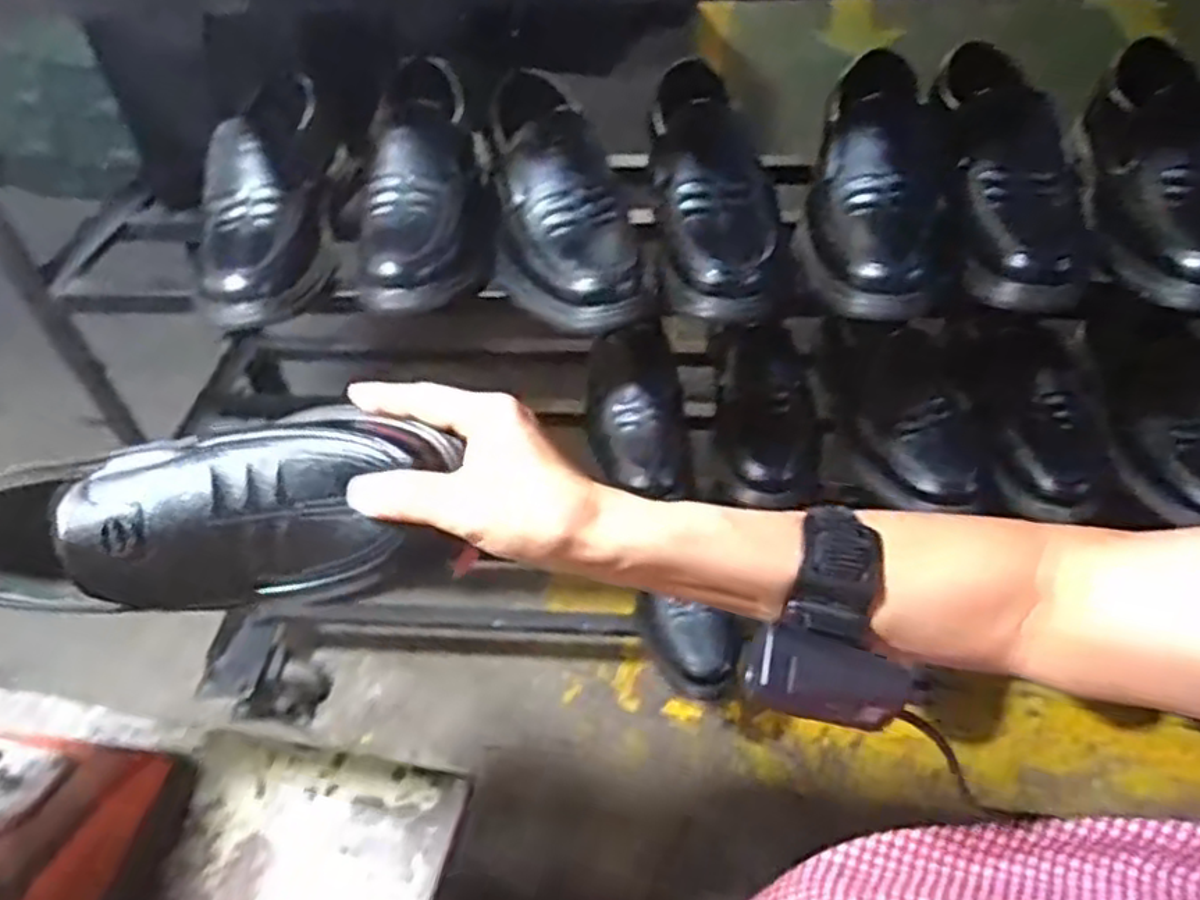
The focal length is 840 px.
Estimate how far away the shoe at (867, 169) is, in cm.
62.9
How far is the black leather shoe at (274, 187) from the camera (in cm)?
63.3
